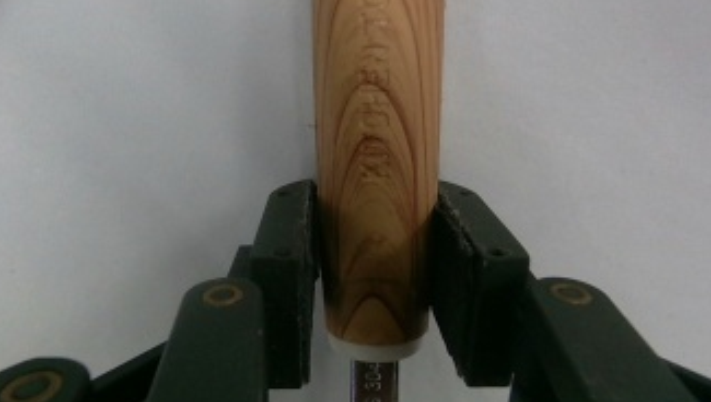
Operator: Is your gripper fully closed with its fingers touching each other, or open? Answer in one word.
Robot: Open
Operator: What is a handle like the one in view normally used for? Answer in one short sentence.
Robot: It is used to hold and control a tool or utensil by hand.
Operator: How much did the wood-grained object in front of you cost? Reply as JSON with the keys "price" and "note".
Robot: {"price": null, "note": "The photo doesn't show what it cost."}
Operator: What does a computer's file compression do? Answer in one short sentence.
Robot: It encodes data so that it takes up less storage space.
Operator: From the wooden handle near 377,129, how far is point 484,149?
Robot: 38 mm
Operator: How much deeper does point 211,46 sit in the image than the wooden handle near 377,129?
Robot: 22 mm
